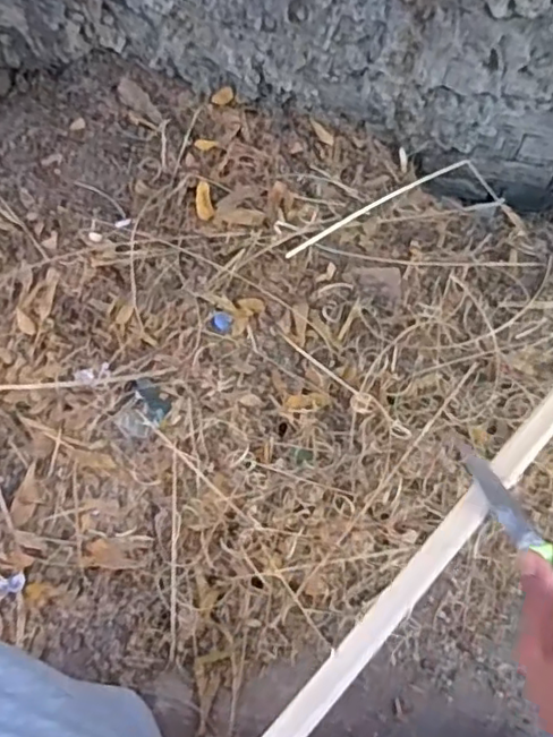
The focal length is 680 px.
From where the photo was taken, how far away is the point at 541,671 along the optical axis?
0.366m

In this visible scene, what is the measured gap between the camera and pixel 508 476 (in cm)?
41.9

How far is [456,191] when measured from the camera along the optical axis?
107.5 cm

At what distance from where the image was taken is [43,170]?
36.93 inches

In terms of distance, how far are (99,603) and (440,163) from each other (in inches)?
30.06

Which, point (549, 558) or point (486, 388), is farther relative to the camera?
point (486, 388)

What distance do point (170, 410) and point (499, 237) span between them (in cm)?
50.2

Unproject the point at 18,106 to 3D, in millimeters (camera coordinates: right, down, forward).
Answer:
(-343, -357, 981)

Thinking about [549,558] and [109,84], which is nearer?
[549,558]

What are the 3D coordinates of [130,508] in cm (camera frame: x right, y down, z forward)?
(-17.0, 17.0, 84.6)

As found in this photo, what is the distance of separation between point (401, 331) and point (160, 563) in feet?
1.351

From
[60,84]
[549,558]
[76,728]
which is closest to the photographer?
[549,558]

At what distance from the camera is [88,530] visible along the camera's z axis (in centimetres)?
83.8

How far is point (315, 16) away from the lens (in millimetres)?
838

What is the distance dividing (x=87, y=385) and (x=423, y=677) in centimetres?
53.7

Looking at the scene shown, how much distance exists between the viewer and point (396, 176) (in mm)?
979

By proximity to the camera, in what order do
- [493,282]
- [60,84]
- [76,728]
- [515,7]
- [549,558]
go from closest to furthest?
[549,558] < [76,728] < [515,7] < [493,282] < [60,84]

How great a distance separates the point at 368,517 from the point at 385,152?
1.765 ft

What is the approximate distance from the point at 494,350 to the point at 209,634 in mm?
489

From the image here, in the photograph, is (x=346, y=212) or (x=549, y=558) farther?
(x=346, y=212)

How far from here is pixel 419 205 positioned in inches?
38.00

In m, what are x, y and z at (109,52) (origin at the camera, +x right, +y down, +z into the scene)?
(-0.221, -0.432, 0.966)

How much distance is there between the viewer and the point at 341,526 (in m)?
0.804
